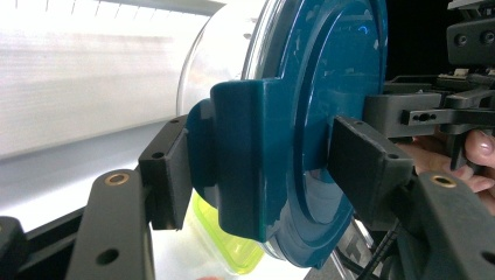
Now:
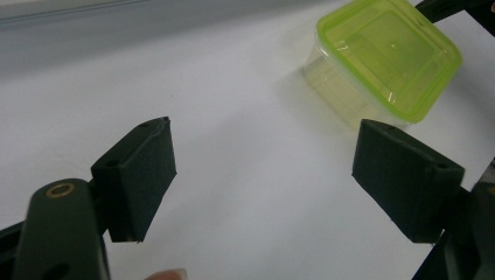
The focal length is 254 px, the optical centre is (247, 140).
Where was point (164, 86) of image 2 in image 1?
hidden
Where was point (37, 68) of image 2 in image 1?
out of view
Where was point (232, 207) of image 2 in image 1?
out of view
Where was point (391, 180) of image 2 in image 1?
on the gripper
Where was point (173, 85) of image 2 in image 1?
hidden
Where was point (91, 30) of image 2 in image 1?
out of view
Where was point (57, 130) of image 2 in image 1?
out of view
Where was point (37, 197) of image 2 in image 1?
on the gripper
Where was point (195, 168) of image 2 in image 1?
out of view
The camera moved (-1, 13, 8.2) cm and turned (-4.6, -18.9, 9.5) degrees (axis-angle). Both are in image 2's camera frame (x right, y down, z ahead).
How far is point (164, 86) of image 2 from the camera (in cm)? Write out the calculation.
In image 1: hidden, so can't triangulate
Depth by eye ≈ 18.9 cm
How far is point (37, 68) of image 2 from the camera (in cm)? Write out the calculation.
In image 1: out of view, so can't triangulate
Depth by eye ≈ 16.5 cm
